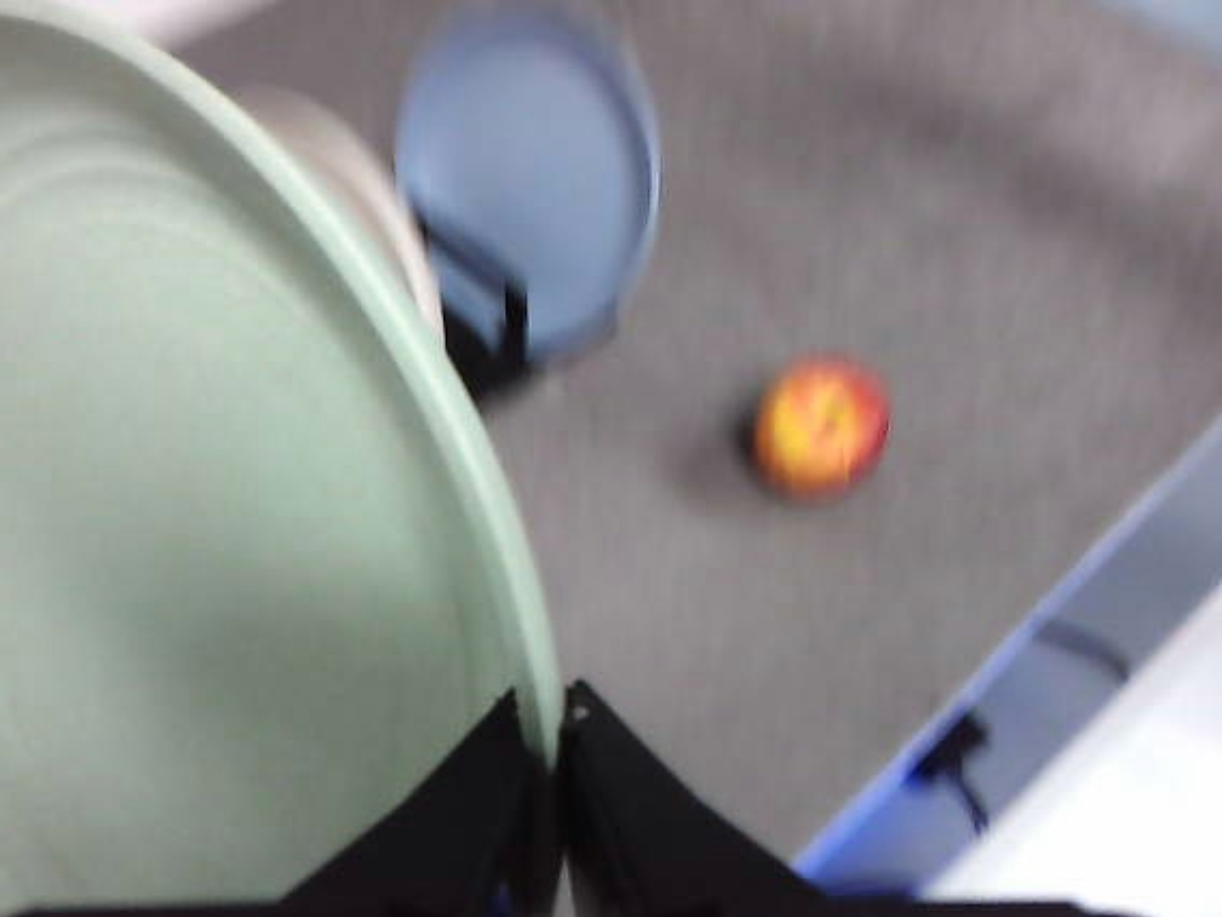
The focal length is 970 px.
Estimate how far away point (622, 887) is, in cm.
8.4
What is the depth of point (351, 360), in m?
0.14
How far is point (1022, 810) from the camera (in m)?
0.50
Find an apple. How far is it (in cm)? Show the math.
Position in the image: (822, 414)
Edges: (756, 427), (887, 427)
Span in pixels = 887 − 756 = 131 px
Actual span ≈ 7.3 cm
Distance = focal length × actual span ÷ span in pixels = 970 × 7.3 ÷ 131 = 54.1 cm
